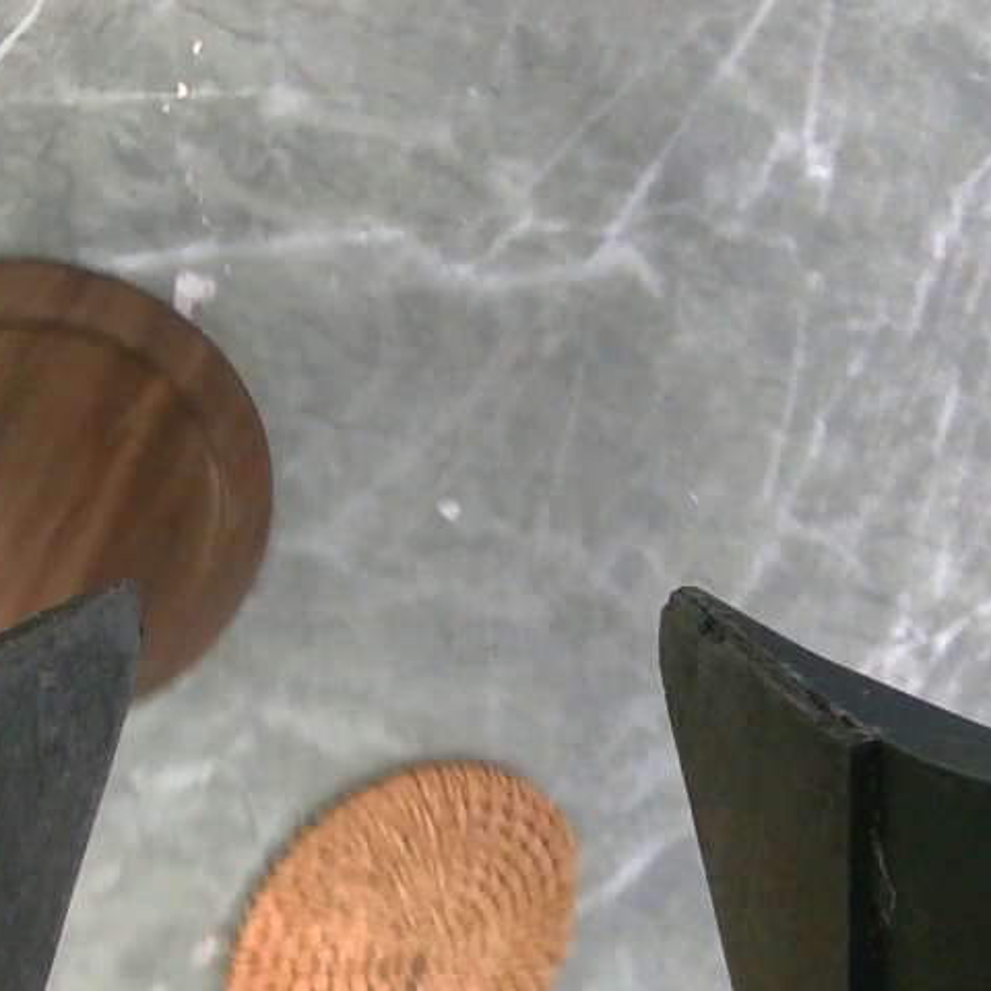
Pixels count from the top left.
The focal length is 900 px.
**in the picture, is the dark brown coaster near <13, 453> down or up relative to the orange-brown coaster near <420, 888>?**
up

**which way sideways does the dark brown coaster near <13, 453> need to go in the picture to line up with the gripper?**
right

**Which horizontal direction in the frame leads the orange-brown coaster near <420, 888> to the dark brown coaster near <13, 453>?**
left

